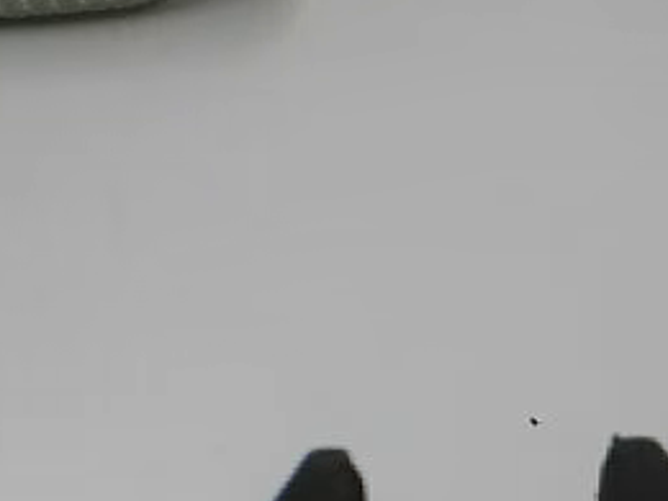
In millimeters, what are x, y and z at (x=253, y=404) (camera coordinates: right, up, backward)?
(-25, -48, -394)

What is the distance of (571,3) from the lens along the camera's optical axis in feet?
1.650

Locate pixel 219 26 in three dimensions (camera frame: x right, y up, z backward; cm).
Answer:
(-4.4, 8.7, -50.5)

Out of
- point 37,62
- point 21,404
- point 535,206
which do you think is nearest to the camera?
point 21,404

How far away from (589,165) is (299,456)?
153 mm

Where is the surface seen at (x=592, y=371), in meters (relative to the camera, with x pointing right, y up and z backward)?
(0.082, -0.038, -0.393)

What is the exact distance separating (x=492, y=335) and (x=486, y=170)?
7.2 centimetres

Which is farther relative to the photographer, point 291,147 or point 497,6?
point 497,6

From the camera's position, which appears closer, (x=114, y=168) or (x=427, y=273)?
(x=427, y=273)

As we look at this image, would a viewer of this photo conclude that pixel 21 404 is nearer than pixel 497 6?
Yes

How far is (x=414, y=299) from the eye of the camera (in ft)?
1.362

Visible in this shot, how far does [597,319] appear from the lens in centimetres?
40.5

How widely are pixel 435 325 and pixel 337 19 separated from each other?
15.3 centimetres

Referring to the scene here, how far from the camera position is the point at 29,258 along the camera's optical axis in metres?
0.436

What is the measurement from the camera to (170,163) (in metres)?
0.460

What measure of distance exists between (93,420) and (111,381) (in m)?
0.014

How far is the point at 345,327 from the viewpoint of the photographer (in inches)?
16.15

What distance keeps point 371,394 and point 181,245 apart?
0.291ft

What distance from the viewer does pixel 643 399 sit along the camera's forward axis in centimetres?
38.5

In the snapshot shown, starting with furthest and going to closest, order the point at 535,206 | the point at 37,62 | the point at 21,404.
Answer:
the point at 37,62 > the point at 535,206 > the point at 21,404

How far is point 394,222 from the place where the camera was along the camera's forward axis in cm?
43.7

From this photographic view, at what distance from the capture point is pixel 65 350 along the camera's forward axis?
0.412 m

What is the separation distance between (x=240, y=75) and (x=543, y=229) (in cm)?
13.4
